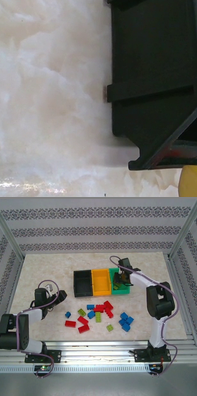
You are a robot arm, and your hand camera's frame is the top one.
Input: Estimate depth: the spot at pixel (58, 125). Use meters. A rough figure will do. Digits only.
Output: 0.17
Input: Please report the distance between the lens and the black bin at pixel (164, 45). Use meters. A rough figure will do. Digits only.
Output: 0.18
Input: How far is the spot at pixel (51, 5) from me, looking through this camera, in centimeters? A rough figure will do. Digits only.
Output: 18
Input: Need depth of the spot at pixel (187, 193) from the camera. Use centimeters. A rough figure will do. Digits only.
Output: 9
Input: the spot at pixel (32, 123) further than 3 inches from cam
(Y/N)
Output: Y
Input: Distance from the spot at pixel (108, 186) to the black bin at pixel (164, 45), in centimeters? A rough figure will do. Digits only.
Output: 11
